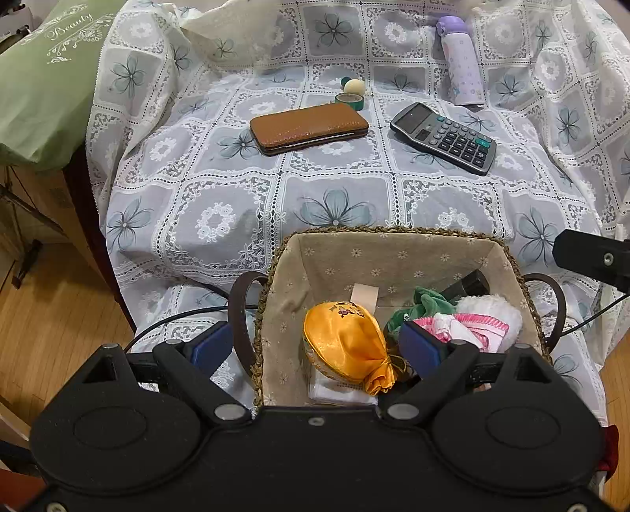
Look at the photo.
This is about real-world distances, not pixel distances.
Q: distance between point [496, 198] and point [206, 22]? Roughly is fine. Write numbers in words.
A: Fifty-eight centimetres
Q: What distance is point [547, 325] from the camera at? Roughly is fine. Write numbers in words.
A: Twenty-six centimetres
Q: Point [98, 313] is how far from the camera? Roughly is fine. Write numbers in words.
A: Eighty-four centimetres
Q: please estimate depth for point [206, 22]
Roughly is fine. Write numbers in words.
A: Forty centimetres
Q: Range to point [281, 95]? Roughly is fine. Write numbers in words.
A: Forty-six centimetres
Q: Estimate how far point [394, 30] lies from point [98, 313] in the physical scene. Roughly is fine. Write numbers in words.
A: One hundred twenty-two centimetres
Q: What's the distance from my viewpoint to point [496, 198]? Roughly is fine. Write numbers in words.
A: Twenty-eight centimetres
